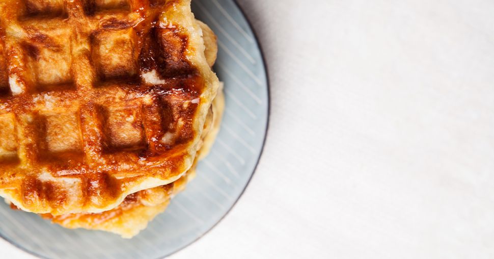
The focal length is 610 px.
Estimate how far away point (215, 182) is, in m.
0.272
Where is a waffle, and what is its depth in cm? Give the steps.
Pixel: (156, 195)
Edges: (109, 230), (216, 42)
Apparent size = sqrt((216 - 109)^2 + (230 - 42)^2) = 216 px
Actual size ≈ 9.2 cm
Depth = focal length * actual size / apparent size = 610 * 9.2 / 216 = 26.0 cm
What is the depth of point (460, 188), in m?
0.301
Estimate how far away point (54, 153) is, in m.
0.231
